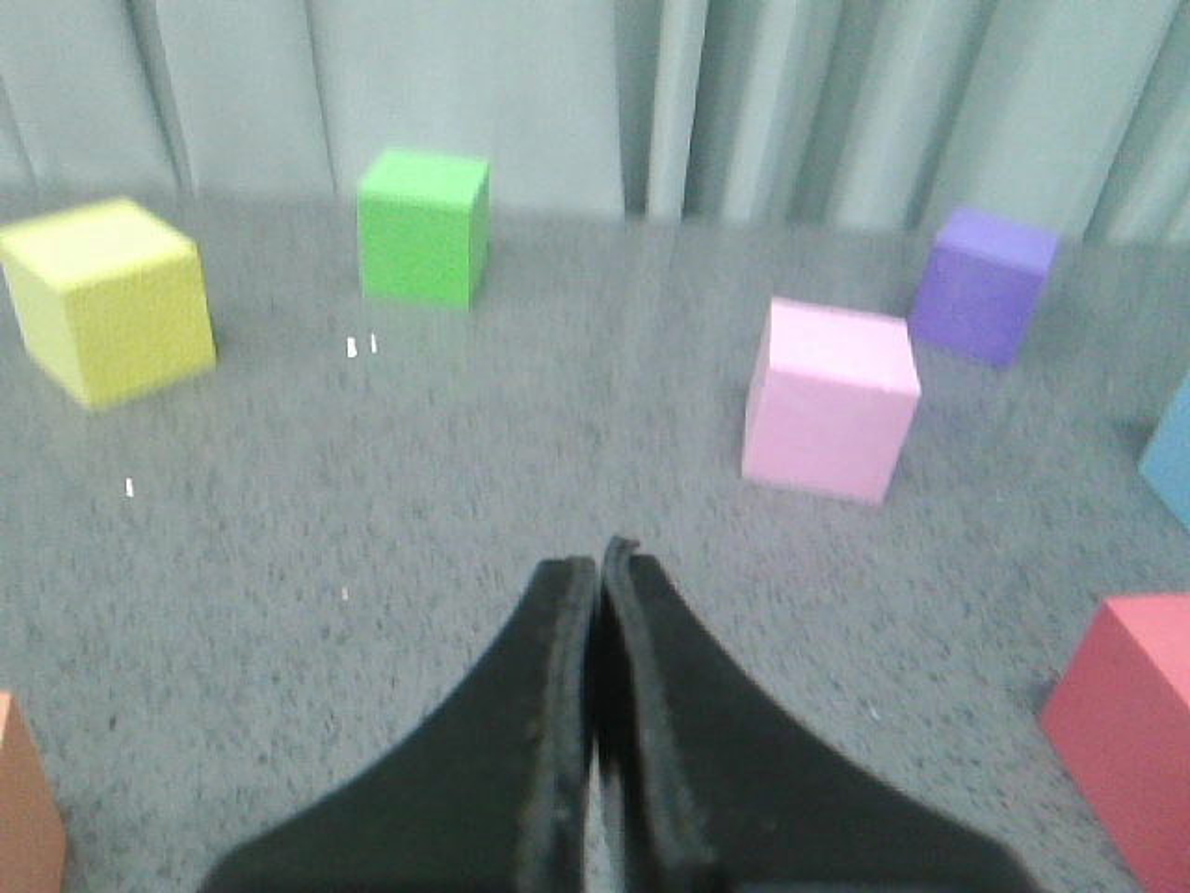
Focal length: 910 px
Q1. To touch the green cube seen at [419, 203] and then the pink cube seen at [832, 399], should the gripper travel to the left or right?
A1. right

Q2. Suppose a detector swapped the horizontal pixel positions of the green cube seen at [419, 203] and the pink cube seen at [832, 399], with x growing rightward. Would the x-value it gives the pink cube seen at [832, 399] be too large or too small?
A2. too small

